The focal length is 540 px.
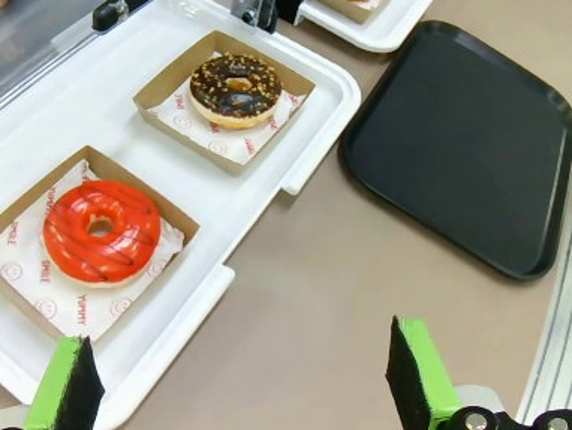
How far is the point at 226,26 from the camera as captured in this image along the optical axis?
0.598 metres

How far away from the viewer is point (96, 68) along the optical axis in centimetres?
53.9

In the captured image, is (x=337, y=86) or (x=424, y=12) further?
(x=424, y=12)

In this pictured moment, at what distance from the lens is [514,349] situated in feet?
1.602

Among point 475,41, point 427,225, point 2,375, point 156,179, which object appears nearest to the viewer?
point 2,375

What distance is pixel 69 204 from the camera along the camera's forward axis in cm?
41.6

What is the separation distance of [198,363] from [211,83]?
0.911 feet

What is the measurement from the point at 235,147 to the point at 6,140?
0.735ft

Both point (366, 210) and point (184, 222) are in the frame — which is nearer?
point (184, 222)

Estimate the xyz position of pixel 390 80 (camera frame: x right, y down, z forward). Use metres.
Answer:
(0.128, -0.160, 0.634)

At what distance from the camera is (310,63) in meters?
0.592

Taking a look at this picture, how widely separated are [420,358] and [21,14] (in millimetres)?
331

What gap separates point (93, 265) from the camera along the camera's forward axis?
15.80 inches

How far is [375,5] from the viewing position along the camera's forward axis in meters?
0.699

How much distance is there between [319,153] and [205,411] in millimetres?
262

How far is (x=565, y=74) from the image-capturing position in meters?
0.757

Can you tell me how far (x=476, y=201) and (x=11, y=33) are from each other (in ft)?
1.581

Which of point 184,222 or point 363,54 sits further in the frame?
point 363,54

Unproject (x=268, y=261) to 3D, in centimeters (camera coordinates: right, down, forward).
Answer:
(-1.5, 4.1, 47.7)

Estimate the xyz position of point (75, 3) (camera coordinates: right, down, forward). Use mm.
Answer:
(-138, -141, 324)

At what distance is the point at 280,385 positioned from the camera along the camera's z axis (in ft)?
1.382

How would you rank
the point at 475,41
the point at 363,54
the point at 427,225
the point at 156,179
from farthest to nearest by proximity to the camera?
the point at 475,41
the point at 363,54
the point at 427,225
the point at 156,179

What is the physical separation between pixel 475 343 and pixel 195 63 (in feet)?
1.314
